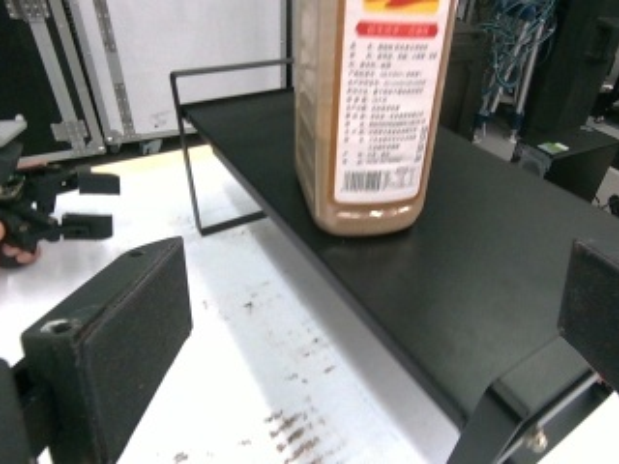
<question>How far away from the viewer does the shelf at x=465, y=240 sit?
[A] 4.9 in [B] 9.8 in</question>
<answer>B</answer>
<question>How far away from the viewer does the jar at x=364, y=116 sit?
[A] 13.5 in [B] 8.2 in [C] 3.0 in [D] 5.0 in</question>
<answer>B</answer>
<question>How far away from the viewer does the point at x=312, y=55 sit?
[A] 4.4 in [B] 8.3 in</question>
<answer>B</answer>
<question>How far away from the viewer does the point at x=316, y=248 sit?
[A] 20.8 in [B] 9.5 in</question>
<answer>B</answer>
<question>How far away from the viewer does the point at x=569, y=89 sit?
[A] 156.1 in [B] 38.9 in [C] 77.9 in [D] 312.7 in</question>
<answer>C</answer>
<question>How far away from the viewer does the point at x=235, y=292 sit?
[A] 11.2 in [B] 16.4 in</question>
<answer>B</answer>
